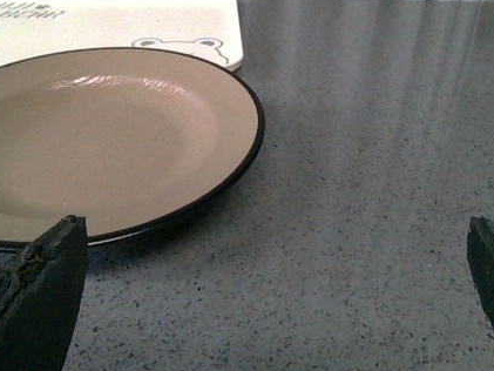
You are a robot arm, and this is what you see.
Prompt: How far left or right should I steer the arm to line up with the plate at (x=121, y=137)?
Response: 3.4 in left

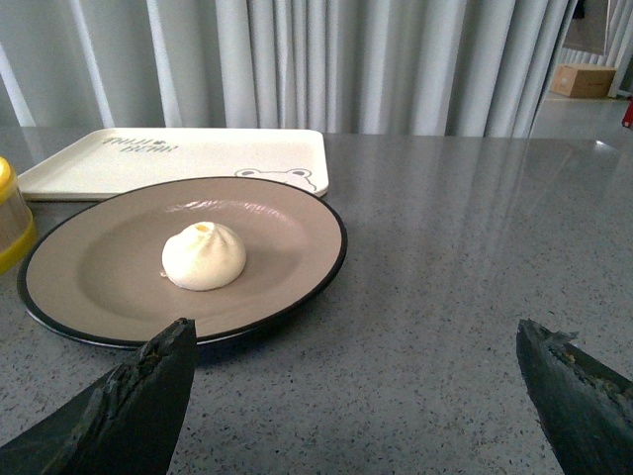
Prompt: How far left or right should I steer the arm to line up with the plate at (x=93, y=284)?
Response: 6.4 in left

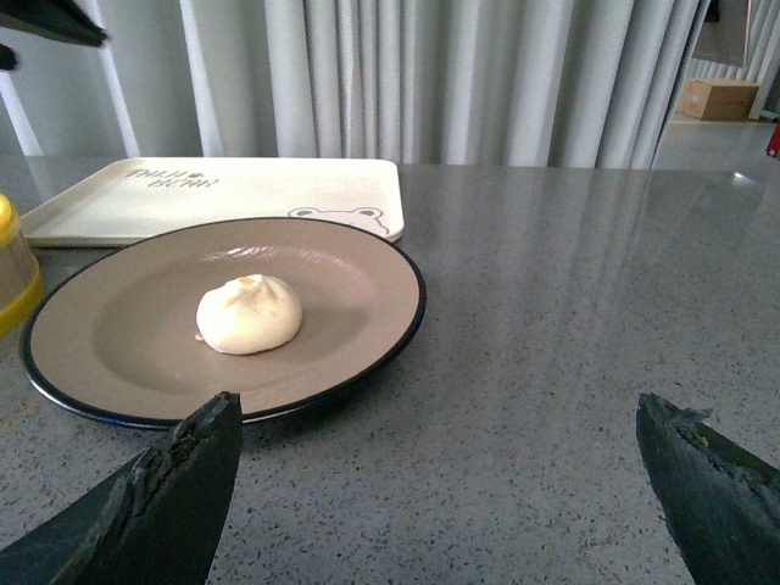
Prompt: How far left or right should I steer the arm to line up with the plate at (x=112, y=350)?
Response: 6.4 in left

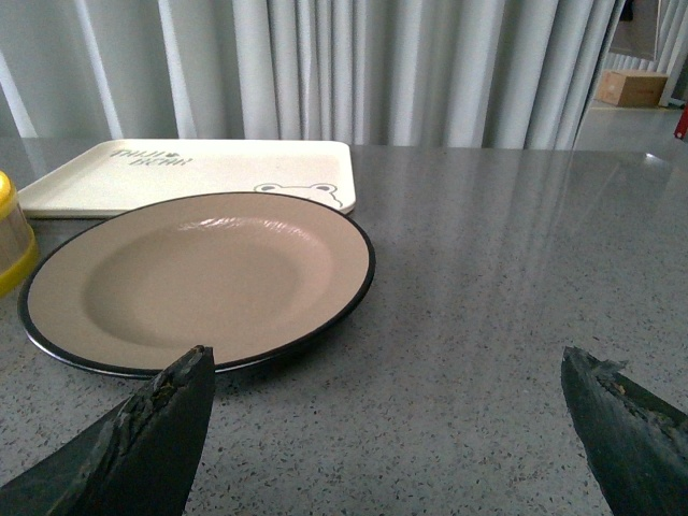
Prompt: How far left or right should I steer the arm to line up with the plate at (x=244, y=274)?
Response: 3.4 in left

